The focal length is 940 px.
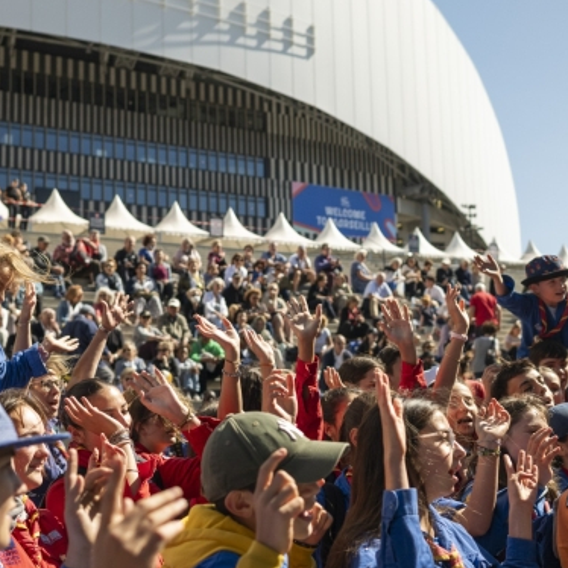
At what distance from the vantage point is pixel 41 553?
3494 mm

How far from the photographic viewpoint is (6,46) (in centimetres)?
4334

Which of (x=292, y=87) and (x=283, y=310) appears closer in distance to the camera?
(x=283, y=310)

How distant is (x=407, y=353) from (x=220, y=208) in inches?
1719

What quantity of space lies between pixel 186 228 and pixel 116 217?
2591 mm

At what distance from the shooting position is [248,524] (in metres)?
2.47

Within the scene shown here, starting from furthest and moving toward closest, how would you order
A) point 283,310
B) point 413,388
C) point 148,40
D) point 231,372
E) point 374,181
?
point 374,181, point 148,40, point 283,310, point 413,388, point 231,372

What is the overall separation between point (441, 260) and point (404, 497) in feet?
93.1

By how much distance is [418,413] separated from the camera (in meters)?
3.16

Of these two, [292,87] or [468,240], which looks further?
[468,240]

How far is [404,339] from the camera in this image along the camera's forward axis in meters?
5.35

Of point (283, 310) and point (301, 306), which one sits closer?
point (301, 306)

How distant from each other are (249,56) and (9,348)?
1366 inches

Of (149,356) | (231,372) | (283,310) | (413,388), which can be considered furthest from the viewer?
(283,310)

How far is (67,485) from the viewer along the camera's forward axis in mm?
2213

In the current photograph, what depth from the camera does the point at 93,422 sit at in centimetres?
346

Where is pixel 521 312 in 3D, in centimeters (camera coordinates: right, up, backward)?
(176, -21, -693)

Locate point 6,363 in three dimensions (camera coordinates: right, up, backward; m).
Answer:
(-1.44, -0.41, -4.85)

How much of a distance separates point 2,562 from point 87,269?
16.5 m

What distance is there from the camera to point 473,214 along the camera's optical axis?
57599 mm

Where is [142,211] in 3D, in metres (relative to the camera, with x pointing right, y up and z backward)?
(-7.03, 3.57, -46.34)

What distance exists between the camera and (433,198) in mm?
56325

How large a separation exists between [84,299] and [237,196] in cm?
3203
